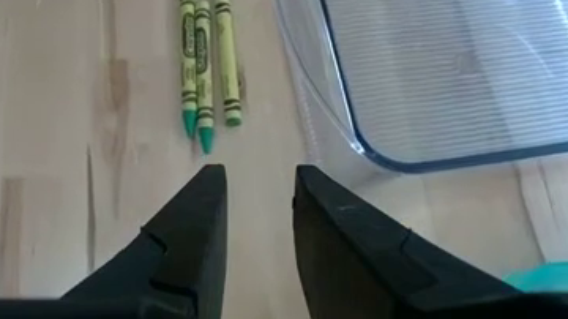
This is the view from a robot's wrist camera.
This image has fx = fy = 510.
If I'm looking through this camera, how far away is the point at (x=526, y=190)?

That's 296 mm.

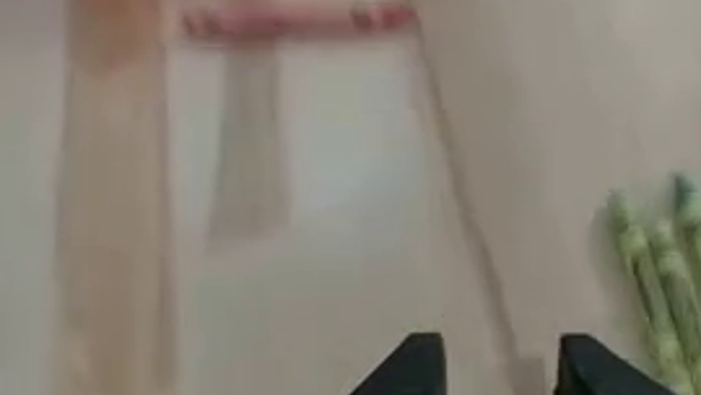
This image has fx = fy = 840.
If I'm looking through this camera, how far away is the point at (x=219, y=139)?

That's 313 mm.

